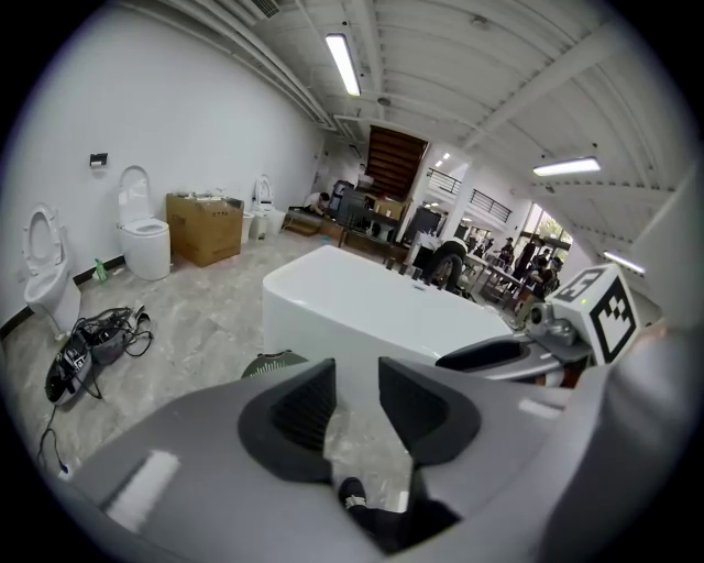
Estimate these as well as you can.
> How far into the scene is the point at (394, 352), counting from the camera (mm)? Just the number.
517
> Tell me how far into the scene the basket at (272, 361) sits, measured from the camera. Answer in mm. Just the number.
627
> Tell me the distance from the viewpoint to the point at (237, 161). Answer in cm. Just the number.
178.8
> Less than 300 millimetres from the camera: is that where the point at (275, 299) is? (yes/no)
no
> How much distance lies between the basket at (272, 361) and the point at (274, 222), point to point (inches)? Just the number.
101.4
